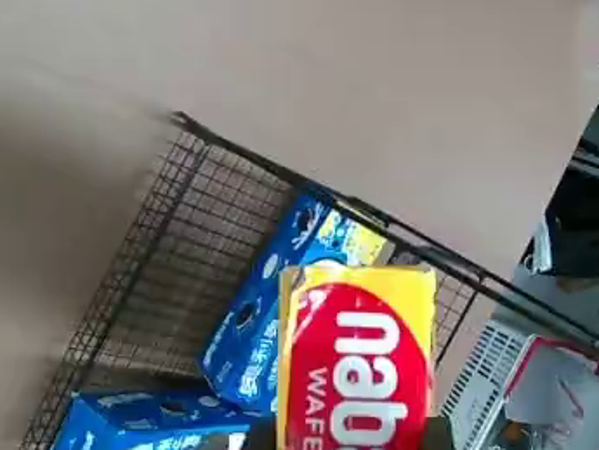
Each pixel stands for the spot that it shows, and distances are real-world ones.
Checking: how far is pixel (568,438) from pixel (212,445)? 54.2 in.
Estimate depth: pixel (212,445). 19.6 in.
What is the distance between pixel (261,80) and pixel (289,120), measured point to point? 1.6 in.
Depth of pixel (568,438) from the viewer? 63.2 in.
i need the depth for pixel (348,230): 20.3 in.
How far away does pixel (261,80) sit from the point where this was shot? 20.2 in.
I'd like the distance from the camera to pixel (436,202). 25.2 in.
